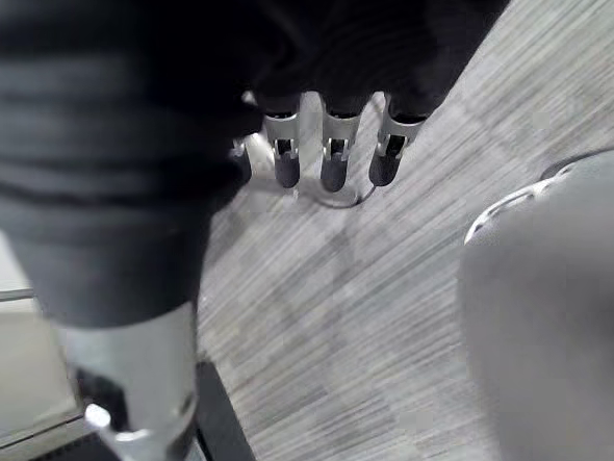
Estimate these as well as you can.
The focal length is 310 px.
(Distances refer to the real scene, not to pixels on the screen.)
Operator: dist the spot at pixel (x=339, y=341) to the spot at pixel (x=297, y=417)? A rough figure will do.
Robot: 25 centimeters
Operator: Is the spot at pixel (x=451, y=203) nearer than 90 centimeters to the camera or not? Yes or no?
Robot: Yes
Operator: What is the distance between the camera and the spot at pixel (x=297, y=417)? A rough figure will do.
Robot: 77 centimeters
Operator: What depth would a depth sensor at the camera report for the spot at pixel (x=457, y=108)? A rough figure will do.
Robot: 57 centimeters
Operator: What depth does the camera see the spot at pixel (x=432, y=366) at? A rough figure will do.
Robot: 60 centimeters
Operator: Range to the spot at pixel (x=445, y=61)? A rough figure will do.
Robot: 8 centimeters
